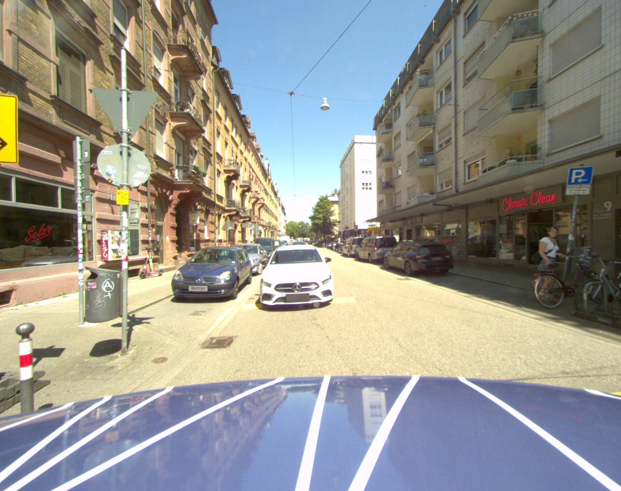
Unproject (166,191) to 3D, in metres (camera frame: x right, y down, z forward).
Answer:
(-6.98, -2.65, 13.37)

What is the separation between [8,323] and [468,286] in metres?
11.9

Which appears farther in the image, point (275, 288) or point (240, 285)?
point (240, 285)

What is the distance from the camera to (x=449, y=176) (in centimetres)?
1630

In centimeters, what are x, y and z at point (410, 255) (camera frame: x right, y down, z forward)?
(447, 43, 1136)

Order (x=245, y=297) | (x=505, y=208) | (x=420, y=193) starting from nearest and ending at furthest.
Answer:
(x=245, y=297) < (x=505, y=208) < (x=420, y=193)

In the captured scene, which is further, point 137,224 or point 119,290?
point 137,224

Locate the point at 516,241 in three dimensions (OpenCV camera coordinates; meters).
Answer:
(9.80, -0.18, 11.79)

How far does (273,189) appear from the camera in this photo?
6218cm

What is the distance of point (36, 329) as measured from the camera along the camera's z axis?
5266 mm

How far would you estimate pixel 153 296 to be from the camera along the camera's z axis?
8.11 metres

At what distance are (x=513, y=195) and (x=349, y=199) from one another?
4228 centimetres

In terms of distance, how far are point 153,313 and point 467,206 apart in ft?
52.1

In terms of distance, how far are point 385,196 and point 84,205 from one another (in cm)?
2608

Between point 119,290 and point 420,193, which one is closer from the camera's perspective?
point 119,290

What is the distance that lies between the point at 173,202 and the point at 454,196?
14268mm

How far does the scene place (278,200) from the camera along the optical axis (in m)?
73.9

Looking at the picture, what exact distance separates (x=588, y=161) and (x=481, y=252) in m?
8.43

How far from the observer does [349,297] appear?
24.6 ft

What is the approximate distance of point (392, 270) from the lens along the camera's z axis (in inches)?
527

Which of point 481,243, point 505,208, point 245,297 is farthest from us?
point 481,243

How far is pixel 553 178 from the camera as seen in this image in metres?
8.21

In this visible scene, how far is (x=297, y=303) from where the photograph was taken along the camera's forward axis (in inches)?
224
